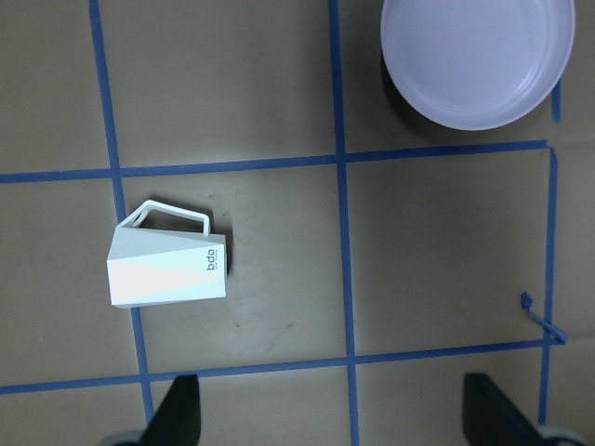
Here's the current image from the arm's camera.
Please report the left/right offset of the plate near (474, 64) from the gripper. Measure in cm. Right: 16.8 cm.
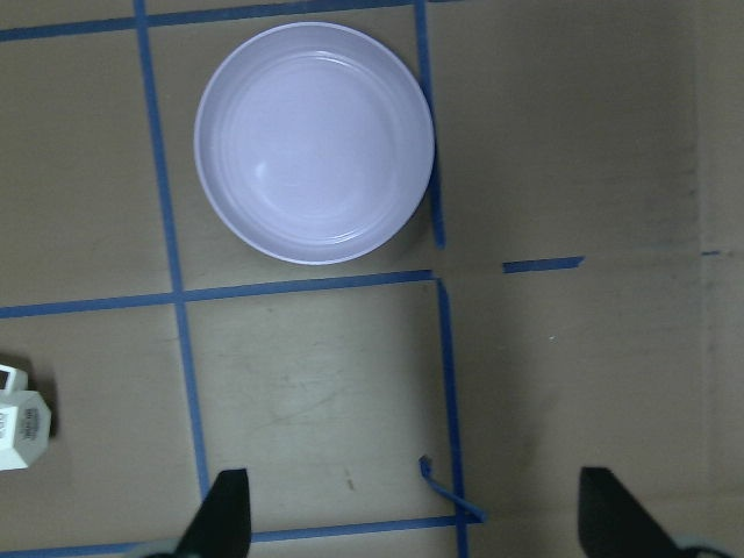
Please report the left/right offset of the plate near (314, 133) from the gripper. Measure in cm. Left: 6.6 cm.
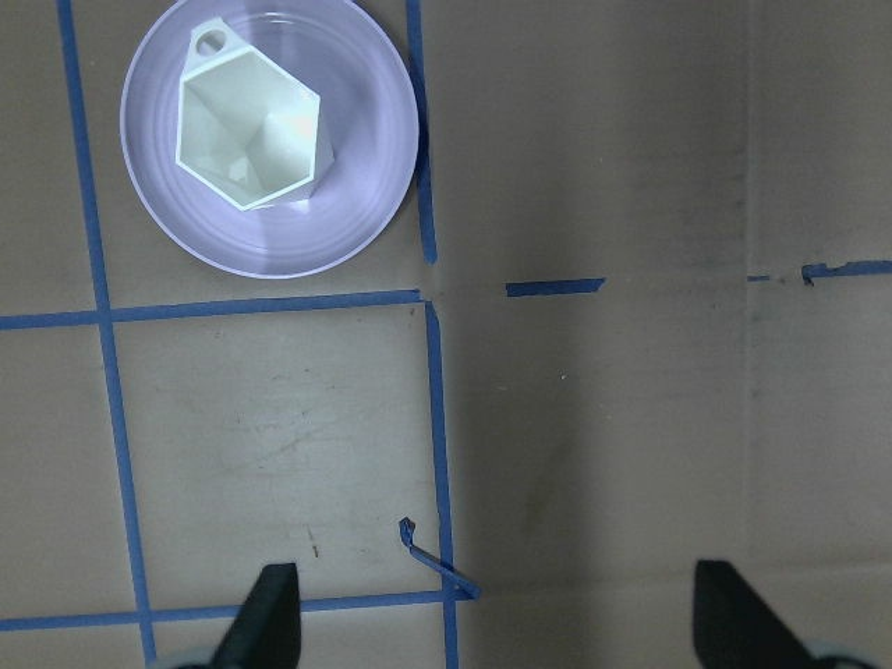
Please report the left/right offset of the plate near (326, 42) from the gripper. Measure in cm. Left: 9.8 cm.
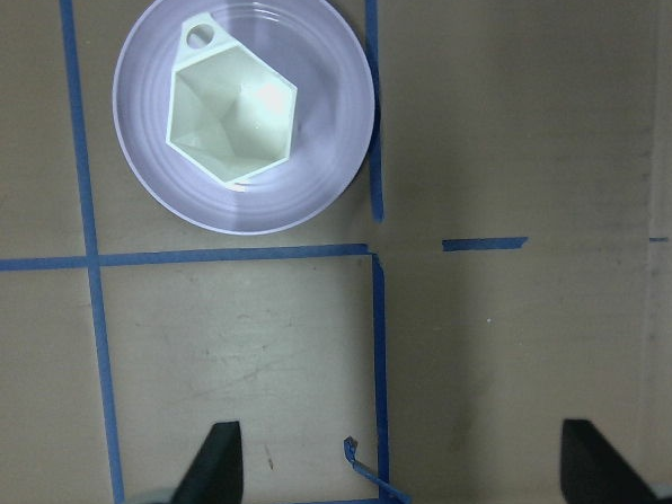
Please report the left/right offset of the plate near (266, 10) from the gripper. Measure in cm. Left: 8.9 cm.
